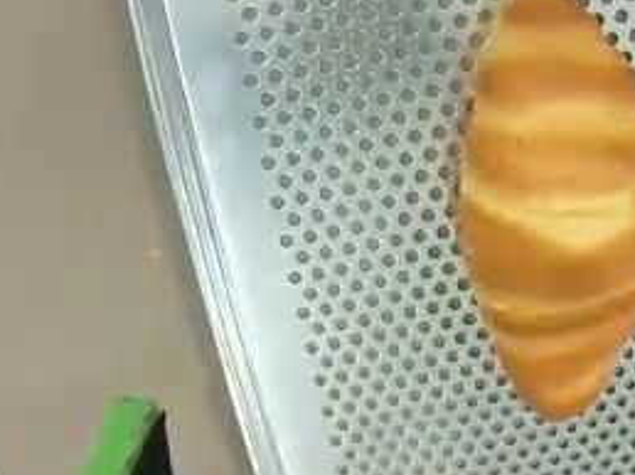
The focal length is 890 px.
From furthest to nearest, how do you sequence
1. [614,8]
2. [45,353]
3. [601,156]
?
[45,353] → [614,8] → [601,156]

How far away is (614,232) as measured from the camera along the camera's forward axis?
0.804ft

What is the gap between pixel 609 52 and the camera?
24.4 centimetres

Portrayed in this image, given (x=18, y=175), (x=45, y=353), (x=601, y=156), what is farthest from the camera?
(x=45, y=353)

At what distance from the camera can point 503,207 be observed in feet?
0.82

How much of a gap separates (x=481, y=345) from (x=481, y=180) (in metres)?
0.08

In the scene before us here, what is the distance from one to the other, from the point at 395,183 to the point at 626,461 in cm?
15.1

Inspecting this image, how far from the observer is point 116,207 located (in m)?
0.30

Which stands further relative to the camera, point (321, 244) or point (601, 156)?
point (321, 244)

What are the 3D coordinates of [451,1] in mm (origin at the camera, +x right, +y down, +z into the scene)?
(41, -74, 269)

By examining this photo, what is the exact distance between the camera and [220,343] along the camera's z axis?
0.30 meters

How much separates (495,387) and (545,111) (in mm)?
121

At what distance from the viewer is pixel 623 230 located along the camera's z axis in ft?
0.81

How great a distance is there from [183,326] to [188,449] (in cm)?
5.4

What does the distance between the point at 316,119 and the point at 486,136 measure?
59 millimetres

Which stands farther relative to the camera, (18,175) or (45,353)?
(45,353)

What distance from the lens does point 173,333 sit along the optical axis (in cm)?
31.8

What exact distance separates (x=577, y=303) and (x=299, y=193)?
97 millimetres

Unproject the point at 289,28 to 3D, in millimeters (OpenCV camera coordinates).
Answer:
(-10, -65, 275)

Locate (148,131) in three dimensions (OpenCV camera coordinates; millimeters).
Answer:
(-56, -34, 290)

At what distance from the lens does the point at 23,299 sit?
315 millimetres

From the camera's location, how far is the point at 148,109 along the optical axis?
0.29 meters

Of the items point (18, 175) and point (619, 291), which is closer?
point (619, 291)
